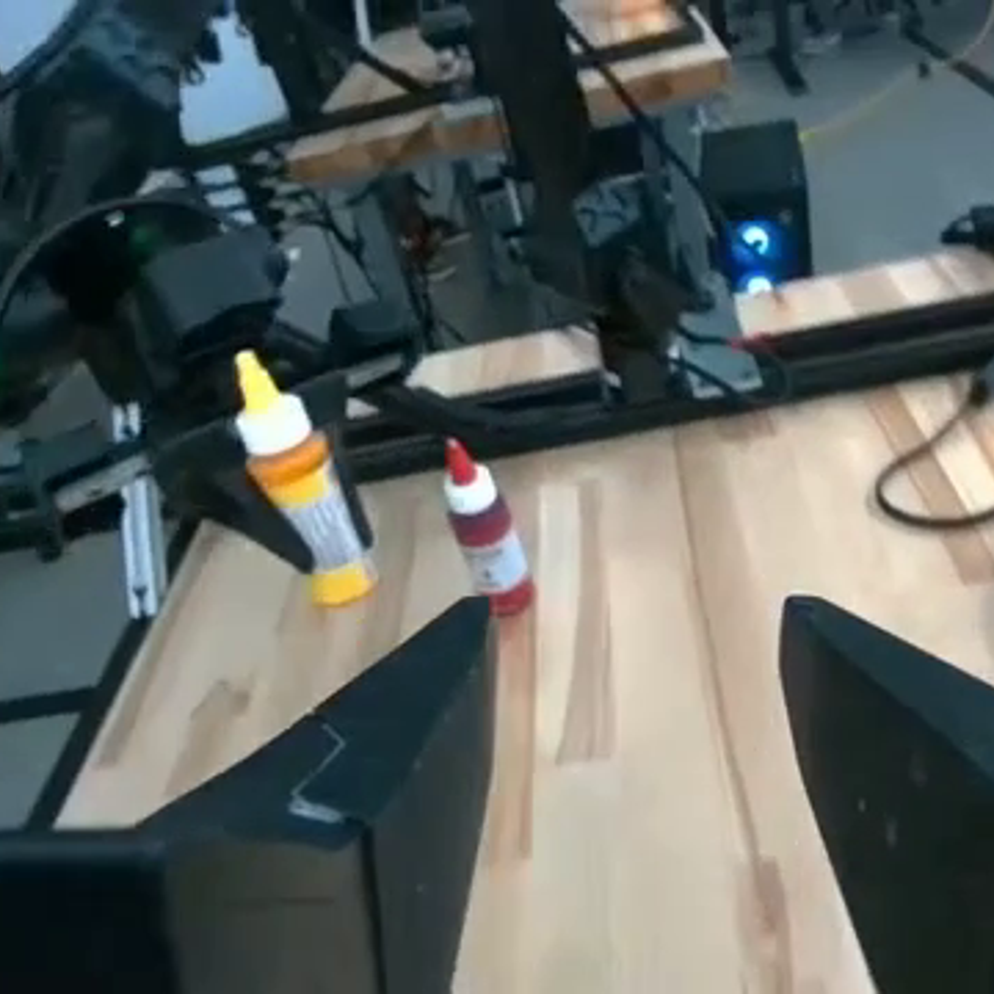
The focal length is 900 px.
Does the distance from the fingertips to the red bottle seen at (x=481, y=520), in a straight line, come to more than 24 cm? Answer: Yes.
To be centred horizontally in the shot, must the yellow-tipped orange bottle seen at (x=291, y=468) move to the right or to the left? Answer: Right.
